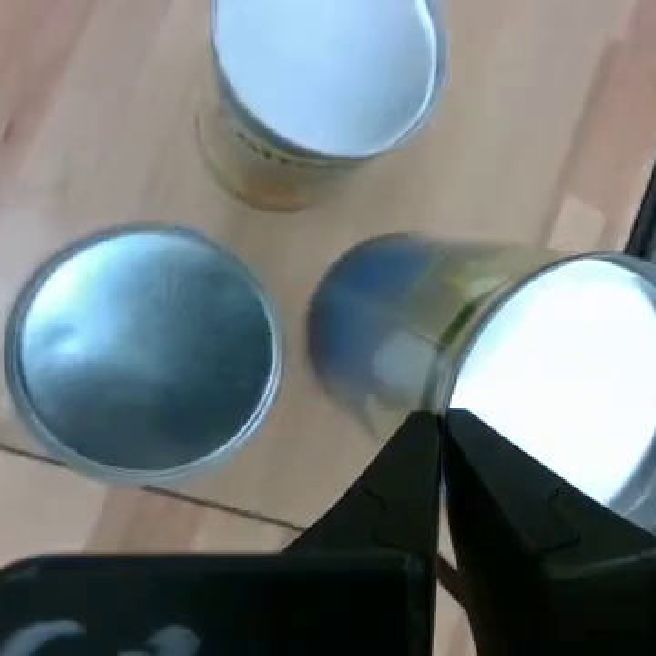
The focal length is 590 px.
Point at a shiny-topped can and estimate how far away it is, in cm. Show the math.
Pixel: (143, 328)
Edge pixels: (6, 355), (281, 355)
Apparent size = 281 - 6 = 275 px
True size ≈ 6.4 cm
Depth = focal length * true size / apparent size = 590 * 6.4 / 275 = 13.7 cm
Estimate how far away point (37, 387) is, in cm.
13.5
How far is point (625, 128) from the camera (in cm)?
37.3
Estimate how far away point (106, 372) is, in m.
0.14
